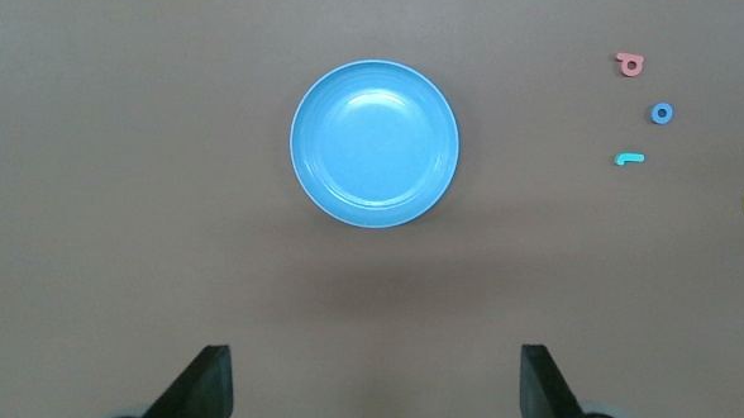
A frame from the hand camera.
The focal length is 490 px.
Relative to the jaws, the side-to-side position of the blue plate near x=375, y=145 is 1.2 inches left.
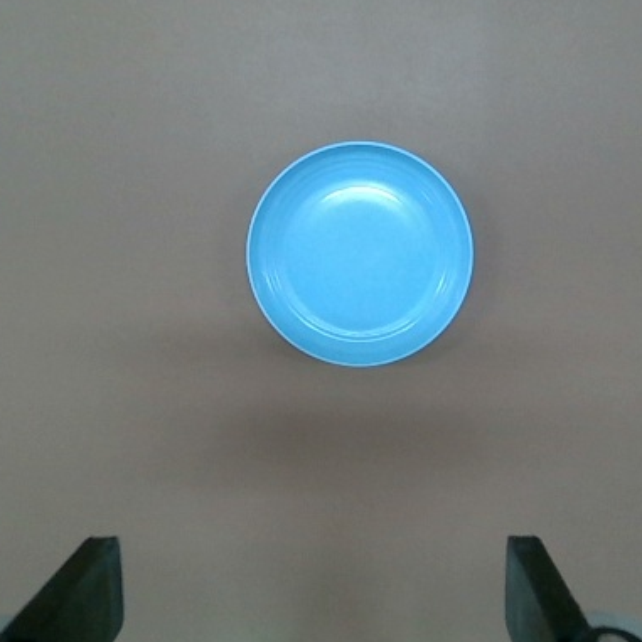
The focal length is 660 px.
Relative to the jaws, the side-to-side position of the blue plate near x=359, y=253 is 0.5 inches right.
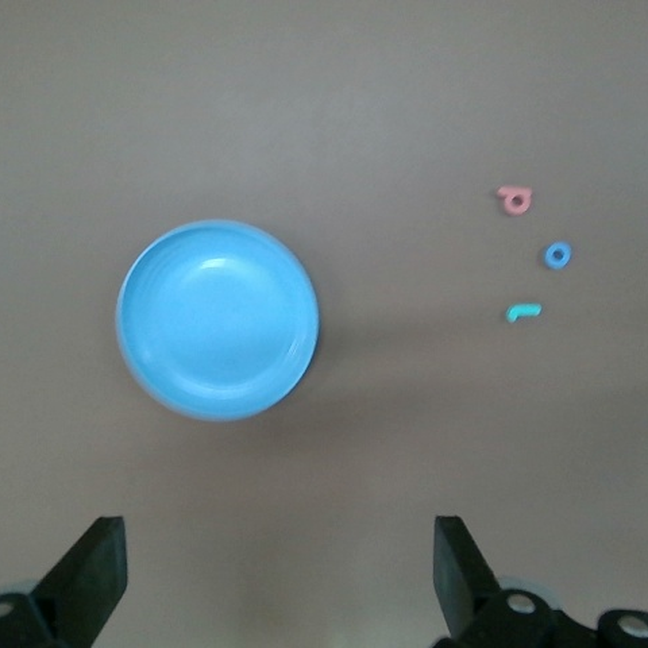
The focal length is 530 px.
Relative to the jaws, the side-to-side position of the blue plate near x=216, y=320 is 3.6 inches left.
